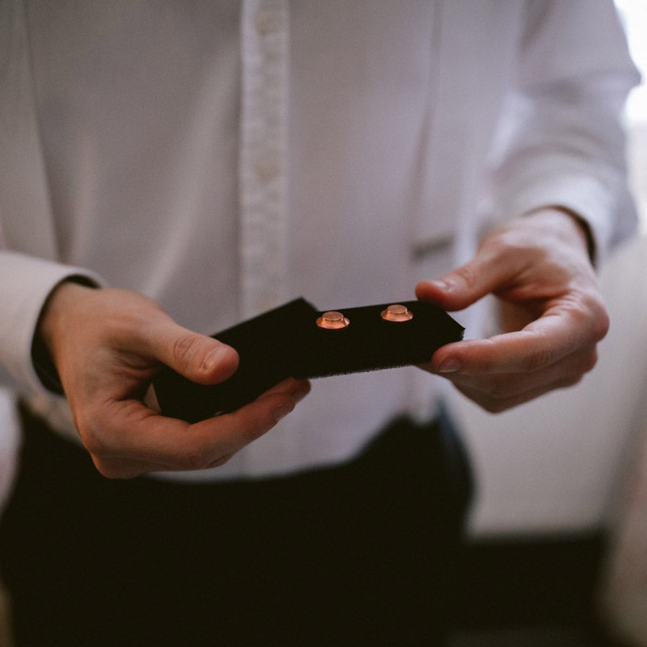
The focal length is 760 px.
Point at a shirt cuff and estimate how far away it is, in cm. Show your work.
Location: (569, 199)
Edge pixels: (508, 186), (616, 217)
Apparent size = √((616 − 508)² + (217 − 186)²) = 112 px
True size ≈ 7.0 cm
Distance = focal length × true size / apparent size = 760 × 7.0 / 112 = 47.5 cm
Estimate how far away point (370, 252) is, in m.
0.478
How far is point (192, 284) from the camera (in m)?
0.446
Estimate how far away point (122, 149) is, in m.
0.409
